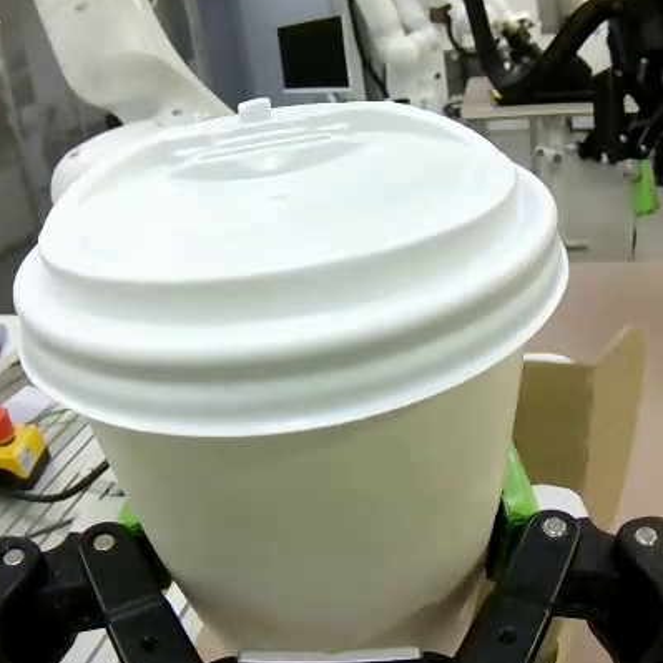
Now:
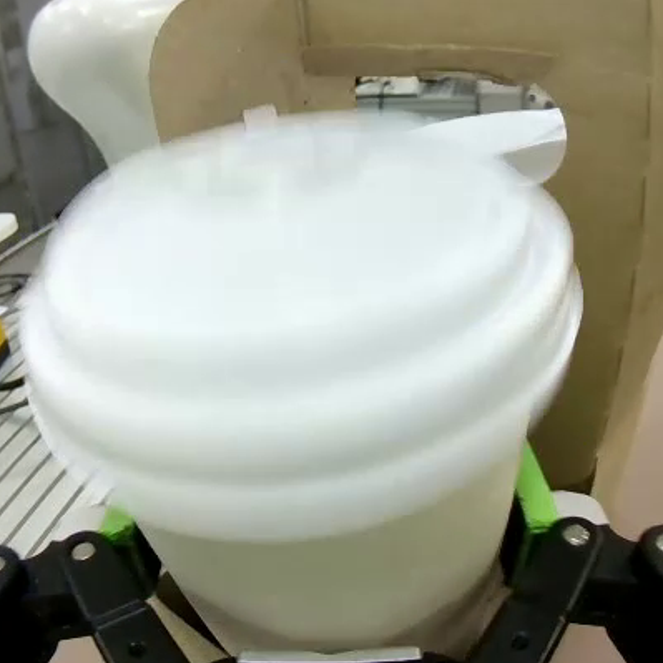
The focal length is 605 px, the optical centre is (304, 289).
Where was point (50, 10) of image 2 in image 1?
[71, 161]
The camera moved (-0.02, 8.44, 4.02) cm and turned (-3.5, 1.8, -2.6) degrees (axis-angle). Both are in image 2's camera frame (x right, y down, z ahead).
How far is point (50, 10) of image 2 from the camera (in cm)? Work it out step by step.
In image 1: (71, 161)
Lens distortion: too large to triangulate
Depth ~ 44.9 cm
